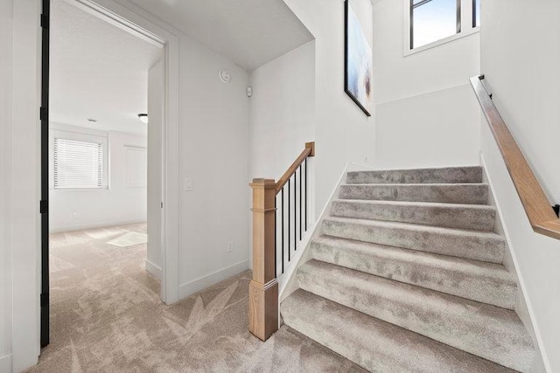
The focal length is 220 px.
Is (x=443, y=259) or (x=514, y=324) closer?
(x=514, y=324)

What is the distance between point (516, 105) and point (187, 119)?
238 cm

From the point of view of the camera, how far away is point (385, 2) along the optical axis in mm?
3943

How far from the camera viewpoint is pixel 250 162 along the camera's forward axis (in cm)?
270

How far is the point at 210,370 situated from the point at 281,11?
101 inches

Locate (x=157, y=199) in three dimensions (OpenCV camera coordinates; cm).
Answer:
(-137, 15, 247)

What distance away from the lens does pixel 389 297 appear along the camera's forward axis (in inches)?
53.6

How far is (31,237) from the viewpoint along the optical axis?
4.18 ft

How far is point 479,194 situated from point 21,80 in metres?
3.22

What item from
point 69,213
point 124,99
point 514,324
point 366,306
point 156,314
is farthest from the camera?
point 69,213

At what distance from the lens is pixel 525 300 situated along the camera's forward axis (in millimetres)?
1082

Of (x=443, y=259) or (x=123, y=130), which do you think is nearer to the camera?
(x=443, y=259)

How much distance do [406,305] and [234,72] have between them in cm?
268

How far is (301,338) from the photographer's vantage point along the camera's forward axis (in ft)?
4.84

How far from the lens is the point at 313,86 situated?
2.12 metres

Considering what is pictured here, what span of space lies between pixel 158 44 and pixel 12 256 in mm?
1795

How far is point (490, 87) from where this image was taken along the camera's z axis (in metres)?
1.74

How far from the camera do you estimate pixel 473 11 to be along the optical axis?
11.1 feet

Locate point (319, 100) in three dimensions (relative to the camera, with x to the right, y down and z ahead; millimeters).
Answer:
(391, -843, 2170)

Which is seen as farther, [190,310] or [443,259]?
[190,310]

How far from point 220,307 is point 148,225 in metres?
1.45

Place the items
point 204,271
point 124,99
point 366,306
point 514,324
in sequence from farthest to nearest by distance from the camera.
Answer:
point 124,99, point 204,271, point 366,306, point 514,324

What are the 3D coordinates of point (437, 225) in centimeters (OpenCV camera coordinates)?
(127, 32, 177)
